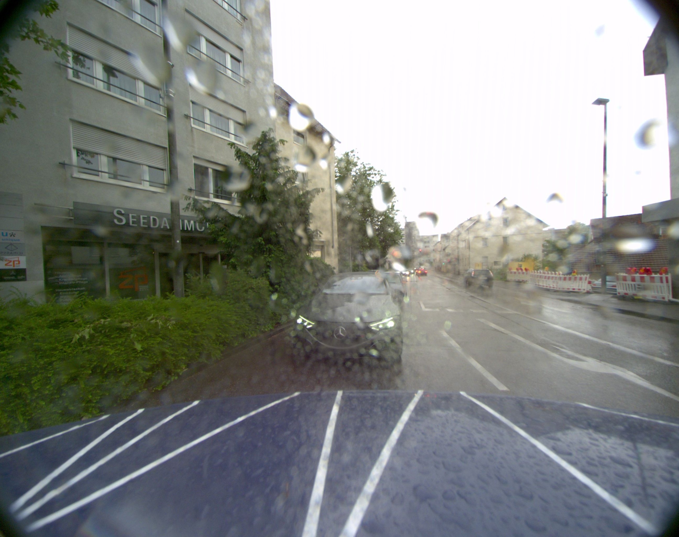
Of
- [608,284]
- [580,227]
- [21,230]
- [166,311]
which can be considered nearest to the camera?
[166,311]

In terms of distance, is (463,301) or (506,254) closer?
(463,301)

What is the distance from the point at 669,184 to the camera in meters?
9.07

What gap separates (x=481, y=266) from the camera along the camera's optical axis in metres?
32.5

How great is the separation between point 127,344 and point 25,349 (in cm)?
79

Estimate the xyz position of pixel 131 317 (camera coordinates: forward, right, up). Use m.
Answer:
(3.57, -3.14, -0.69)

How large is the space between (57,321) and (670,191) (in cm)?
1740

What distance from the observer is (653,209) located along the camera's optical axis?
9135 mm

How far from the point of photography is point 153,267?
1002 centimetres

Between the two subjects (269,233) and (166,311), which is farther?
(269,233)

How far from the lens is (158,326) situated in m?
3.59

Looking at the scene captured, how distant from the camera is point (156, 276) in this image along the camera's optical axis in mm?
10083

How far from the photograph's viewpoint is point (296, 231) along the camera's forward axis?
7.44m

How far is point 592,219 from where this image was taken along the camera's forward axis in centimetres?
3825

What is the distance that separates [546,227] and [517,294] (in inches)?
816

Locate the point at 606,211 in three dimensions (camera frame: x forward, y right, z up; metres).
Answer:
(12.34, 13.73, 3.06)

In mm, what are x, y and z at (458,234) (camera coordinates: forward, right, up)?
(48304, 23737, 7439)

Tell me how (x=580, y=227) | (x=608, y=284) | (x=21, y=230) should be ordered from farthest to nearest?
(x=580, y=227), (x=608, y=284), (x=21, y=230)

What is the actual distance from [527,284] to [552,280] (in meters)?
4.45

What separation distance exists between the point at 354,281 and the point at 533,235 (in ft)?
133

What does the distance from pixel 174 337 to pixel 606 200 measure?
1900 centimetres

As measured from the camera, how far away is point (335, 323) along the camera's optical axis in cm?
382

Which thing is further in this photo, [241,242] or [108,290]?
[108,290]
